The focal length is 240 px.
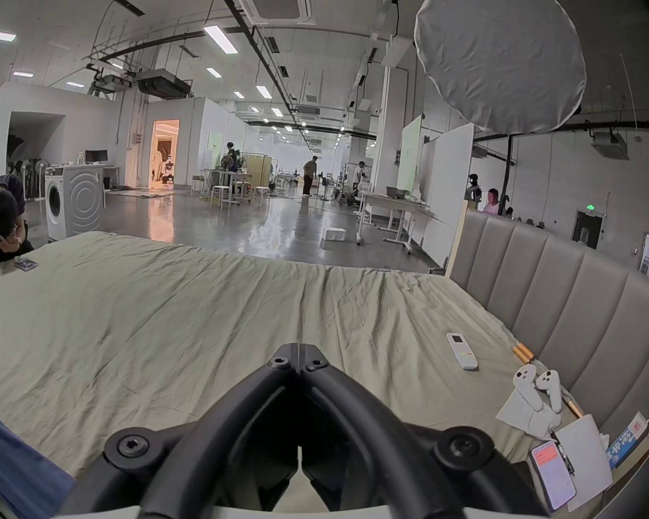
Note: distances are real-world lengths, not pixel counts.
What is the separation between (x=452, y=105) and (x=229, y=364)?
141.5 cm

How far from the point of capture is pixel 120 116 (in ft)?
15.023

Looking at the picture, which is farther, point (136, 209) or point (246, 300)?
point (136, 209)

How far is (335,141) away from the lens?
6.891 m

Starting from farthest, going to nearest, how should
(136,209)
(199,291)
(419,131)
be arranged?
(136,209) > (419,131) > (199,291)

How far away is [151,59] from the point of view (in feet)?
13.372

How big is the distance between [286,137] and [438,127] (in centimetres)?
471.6

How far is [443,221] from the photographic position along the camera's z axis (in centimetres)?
282.3

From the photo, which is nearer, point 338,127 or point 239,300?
point 239,300

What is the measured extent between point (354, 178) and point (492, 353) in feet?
23.040

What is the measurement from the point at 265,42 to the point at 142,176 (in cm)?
561.5

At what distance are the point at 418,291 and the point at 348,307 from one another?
34.8 centimetres

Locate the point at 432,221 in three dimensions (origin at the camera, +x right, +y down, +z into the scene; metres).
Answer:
(1.540, -0.513, 3.213)

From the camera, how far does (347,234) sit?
400.3cm

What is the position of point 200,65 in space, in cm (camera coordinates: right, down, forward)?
(-368.9, -597.4, 508.3)

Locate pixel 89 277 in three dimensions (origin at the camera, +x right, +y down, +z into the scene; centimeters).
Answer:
(-76.8, 7.7, 53.8)

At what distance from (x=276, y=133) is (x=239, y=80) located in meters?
2.215

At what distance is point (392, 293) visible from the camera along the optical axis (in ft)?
2.831

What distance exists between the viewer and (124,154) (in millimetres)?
4957

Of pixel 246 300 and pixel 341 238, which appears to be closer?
pixel 246 300

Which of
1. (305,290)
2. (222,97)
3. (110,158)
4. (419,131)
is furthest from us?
(222,97)

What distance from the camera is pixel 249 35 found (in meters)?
3.083

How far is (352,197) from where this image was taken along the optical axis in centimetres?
697.2
